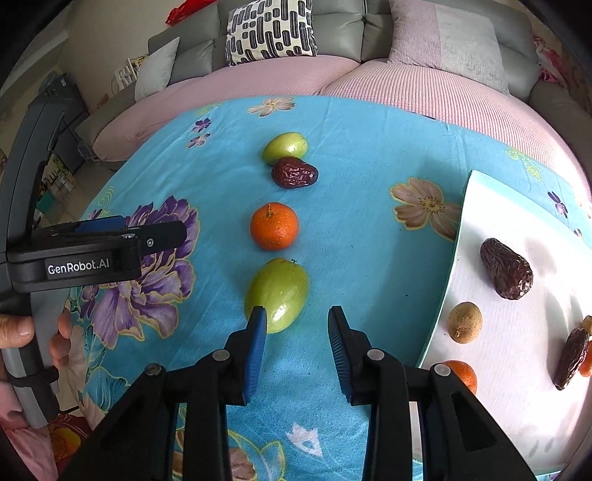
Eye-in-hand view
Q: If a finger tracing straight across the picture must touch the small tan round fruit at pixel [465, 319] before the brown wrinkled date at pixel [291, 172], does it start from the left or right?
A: Right
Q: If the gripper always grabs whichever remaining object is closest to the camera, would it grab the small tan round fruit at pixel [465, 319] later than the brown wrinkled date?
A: No
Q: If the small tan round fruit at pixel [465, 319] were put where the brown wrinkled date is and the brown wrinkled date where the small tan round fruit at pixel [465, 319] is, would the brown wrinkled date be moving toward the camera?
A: Yes
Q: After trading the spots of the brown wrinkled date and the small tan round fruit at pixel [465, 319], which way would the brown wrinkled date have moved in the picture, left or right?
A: Right
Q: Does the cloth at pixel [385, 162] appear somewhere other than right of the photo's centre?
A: No
